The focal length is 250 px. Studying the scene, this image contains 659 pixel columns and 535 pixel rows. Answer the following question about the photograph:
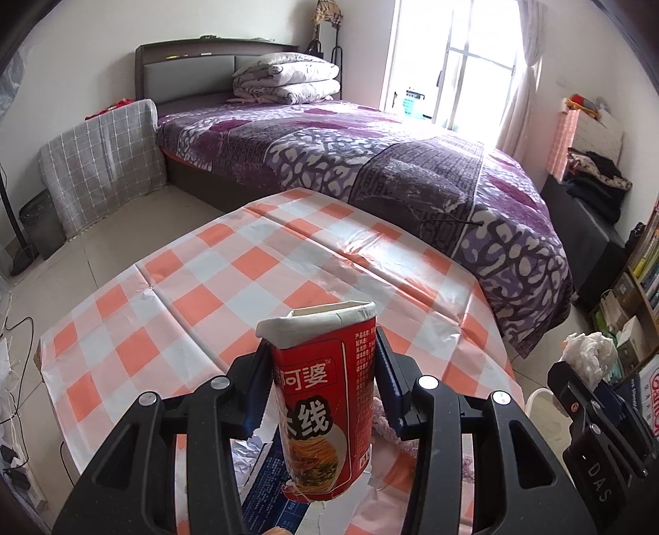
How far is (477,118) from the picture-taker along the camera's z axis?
5.742 ft

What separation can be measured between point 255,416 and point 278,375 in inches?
0.68

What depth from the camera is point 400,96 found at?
2.13 m

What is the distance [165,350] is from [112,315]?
124 millimetres

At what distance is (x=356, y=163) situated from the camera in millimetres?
548

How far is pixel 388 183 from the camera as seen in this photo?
20.11 inches

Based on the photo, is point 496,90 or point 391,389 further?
point 496,90

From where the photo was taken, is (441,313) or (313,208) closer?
(441,313)

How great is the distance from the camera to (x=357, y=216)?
1.692 ft

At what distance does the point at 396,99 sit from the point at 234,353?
285.5 centimetres

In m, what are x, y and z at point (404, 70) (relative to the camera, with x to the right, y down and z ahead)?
(0.817, -2.072, 1.896)

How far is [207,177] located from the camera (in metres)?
0.89

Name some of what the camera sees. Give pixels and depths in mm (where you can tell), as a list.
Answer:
- red noodle cup [325,395]: 85 mm
- bright window [453,58]
- pale curtain [523,82]

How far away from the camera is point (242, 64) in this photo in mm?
1339

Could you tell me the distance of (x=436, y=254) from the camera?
45.6 centimetres

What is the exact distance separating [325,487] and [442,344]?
26.7 centimetres

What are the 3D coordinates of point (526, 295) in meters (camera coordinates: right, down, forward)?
(0.402, 0.045, 0.387)
